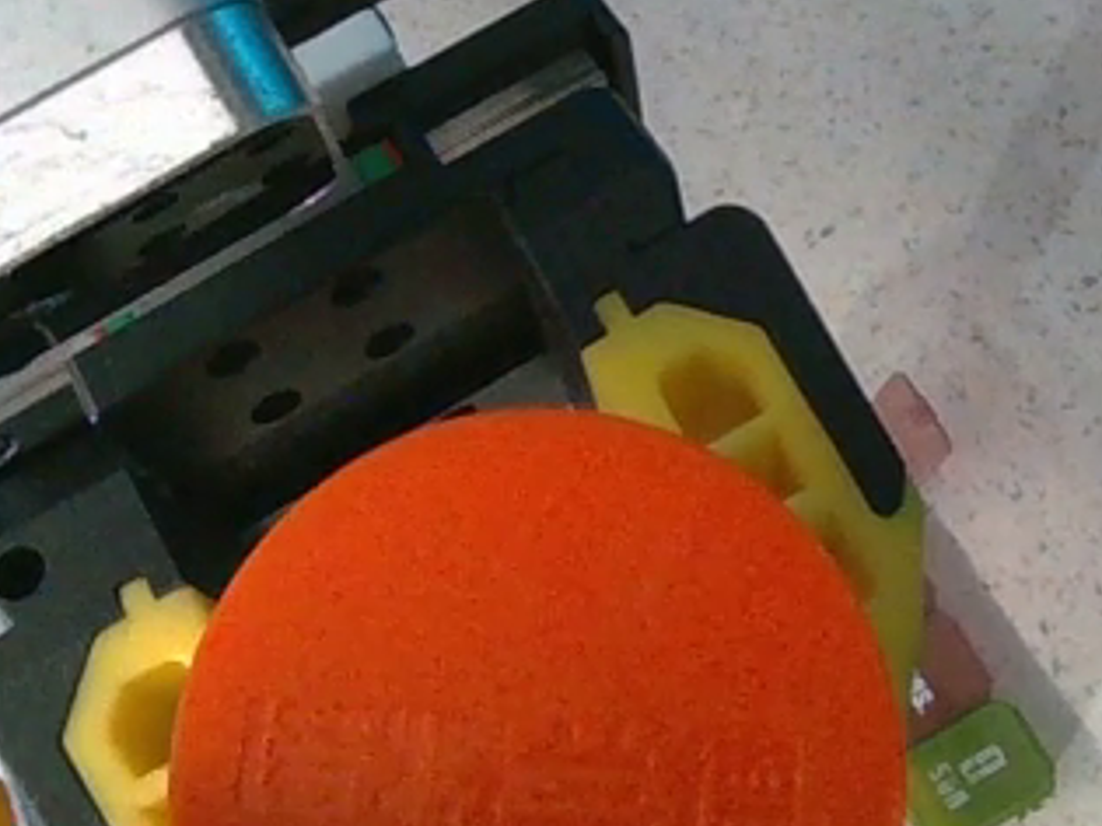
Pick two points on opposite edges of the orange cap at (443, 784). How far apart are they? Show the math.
Physical size ≈ 4.8 cm
Edges: (173, 784), (904, 784)
Size in the image = 904 − 173 = 731 px
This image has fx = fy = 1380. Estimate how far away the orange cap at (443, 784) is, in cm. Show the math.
Depth = focal length × physical size ÷ size in the image = 1380 × 4.8 ÷ 731 = 9.1 cm
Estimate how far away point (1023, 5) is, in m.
0.473
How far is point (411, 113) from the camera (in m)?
0.162
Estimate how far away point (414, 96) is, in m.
0.163
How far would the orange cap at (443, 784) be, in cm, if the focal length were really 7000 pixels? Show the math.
Depth = focal length × physical size ÷ size in the image = 7000 × 4.8 ÷ 731 = 46.0 cm
